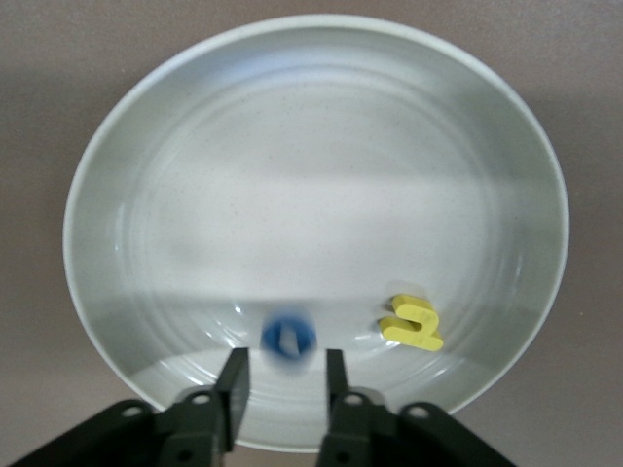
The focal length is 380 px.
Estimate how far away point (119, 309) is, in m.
0.162
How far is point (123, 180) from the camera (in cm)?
13.8
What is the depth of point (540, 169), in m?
0.137
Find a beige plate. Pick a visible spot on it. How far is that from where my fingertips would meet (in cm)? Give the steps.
Where the fingertips would meet: at (289, 372), depth ≈ 16.4 cm
Beige plate: at (311, 174), depth ≈ 15.3 cm
Forward = object depth - fingertip depth = 15.3 - 16.4 = -1.1 cm
Right of the fingertips ≈ 1.0 cm
Down from the fingertips ≈ -8.4 cm
Straight-line distance = sqrt(forward^2 + right^2 + down^2) = sqrt((-1.1)^2 + 1.0^2 + (-8.4)^2) = 8.5 cm
